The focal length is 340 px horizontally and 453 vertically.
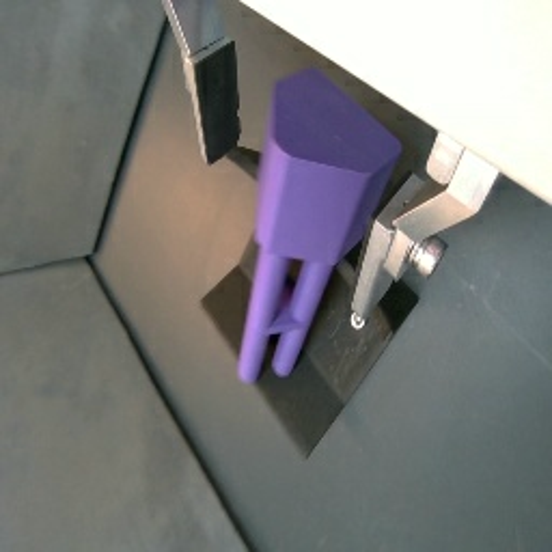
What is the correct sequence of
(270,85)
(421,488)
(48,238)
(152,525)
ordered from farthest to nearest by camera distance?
(48,238) → (152,525) → (270,85) → (421,488)

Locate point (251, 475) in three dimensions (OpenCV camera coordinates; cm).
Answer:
(-1.7, 13.6, 30.5)

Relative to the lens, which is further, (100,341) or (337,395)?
(100,341)

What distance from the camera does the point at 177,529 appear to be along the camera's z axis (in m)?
0.31

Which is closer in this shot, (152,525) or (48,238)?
(152,525)

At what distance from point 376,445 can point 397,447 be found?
0.049ft

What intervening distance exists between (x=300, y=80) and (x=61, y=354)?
13.91 inches

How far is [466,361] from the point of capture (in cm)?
20.6

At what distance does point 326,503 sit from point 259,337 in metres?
0.14

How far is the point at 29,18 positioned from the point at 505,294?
410 millimetres

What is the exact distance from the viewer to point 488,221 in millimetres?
194

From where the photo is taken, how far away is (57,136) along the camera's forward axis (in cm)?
34.2

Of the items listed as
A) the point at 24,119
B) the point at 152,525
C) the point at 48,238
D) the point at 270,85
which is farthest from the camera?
the point at 48,238

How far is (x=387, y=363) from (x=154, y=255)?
0.793ft

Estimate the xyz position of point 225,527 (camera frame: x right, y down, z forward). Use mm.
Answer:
(-41, 172, 305)

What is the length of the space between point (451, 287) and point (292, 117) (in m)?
0.14

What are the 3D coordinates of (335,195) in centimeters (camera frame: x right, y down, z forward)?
(2.5, -2.4, 13.1)

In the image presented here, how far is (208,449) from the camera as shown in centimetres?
33.2

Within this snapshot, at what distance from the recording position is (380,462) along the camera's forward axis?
240 millimetres

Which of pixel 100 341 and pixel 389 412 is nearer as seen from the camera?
pixel 389 412

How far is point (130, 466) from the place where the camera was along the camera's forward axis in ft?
1.07

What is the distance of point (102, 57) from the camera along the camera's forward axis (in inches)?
12.42

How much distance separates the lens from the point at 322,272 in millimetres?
175
